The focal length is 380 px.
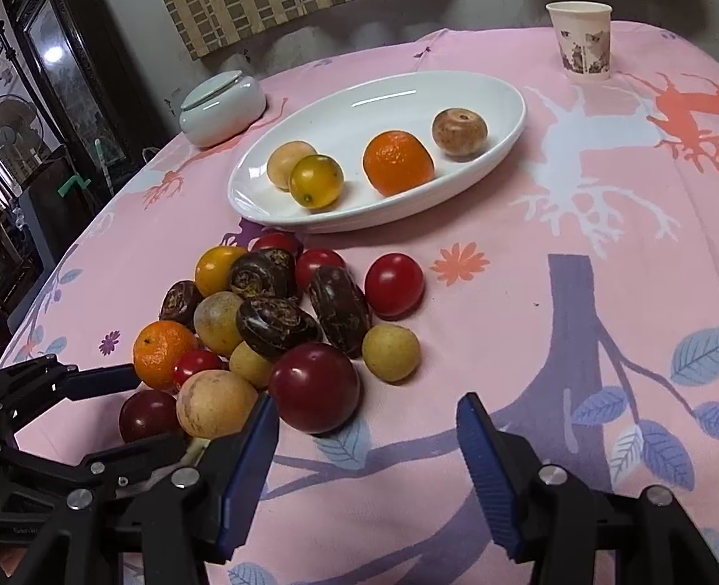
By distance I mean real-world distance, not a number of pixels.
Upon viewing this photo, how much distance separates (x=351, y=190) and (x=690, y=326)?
24.4cm

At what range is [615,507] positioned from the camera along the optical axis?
6.4 cm

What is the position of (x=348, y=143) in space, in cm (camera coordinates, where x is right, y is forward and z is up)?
(-1.1, 34.7, 14.2)

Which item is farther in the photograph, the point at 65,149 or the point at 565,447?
the point at 65,149

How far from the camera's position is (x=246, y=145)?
441 mm

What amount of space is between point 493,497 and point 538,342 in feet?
0.328

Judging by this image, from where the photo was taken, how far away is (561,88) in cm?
30.5

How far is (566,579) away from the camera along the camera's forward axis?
44 millimetres

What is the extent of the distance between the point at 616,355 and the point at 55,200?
2.172m

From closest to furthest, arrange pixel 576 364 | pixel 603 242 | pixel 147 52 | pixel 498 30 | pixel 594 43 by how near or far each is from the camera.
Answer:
pixel 576 364 → pixel 603 242 → pixel 594 43 → pixel 498 30 → pixel 147 52

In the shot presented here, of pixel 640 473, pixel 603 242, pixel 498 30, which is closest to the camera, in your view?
pixel 640 473

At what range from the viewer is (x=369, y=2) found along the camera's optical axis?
0.862 m

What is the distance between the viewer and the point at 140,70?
1.228 meters

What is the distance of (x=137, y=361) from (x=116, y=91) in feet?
4.878

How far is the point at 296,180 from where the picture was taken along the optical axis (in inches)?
10.23

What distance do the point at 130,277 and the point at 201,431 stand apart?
0.261m

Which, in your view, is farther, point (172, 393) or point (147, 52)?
point (147, 52)

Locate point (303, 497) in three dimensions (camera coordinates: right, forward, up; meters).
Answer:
(-0.026, 0.151, -0.090)

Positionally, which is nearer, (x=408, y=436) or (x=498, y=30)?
(x=408, y=436)

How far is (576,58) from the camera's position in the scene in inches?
11.73

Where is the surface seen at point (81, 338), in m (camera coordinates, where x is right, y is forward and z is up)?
(-0.278, 0.309, -0.043)

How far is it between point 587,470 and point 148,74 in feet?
5.863

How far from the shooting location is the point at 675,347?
12.9 cm
